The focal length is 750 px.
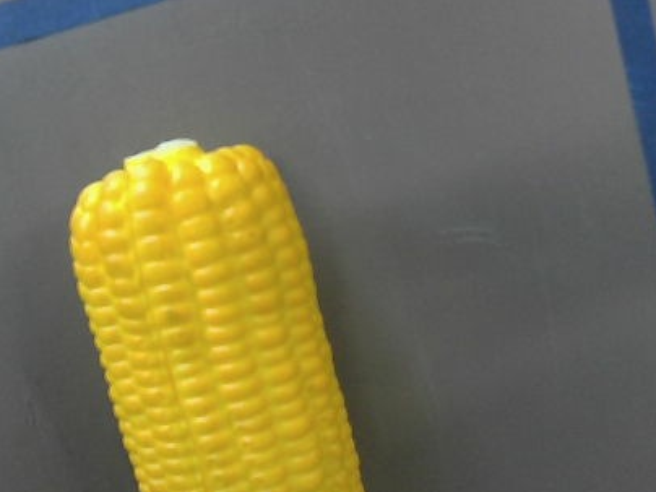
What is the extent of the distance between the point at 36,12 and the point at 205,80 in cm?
4.3

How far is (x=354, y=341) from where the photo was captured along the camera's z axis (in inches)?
7.77

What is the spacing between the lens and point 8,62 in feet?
0.587

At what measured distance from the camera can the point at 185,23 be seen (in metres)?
0.184

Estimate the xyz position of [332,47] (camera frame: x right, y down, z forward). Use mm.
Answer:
(1, -49, 189)

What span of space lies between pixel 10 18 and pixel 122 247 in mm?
73

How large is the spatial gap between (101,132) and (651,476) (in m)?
0.175

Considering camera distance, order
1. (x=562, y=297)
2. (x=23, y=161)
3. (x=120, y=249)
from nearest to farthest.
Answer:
(x=120, y=249), (x=23, y=161), (x=562, y=297)

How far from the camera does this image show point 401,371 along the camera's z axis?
0.200 m

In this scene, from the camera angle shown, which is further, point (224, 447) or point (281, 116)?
point (281, 116)

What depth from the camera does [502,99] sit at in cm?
19.5

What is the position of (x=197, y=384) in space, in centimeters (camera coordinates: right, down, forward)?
(-2.6, 2.8, 14.7)

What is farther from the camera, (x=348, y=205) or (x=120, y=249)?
(x=348, y=205)

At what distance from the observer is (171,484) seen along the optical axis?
154 millimetres

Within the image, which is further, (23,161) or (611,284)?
(611,284)

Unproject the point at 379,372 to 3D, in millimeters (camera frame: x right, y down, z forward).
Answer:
(13, 34, 199)

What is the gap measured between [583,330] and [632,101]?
6.1 cm

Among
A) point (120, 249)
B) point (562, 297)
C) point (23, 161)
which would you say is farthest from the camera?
point (562, 297)

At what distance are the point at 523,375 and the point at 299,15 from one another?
0.110m

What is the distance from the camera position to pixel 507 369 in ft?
0.667

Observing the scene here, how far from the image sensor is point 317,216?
19.3cm

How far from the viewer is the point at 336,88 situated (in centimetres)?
19.0

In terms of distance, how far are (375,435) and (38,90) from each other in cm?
12.4
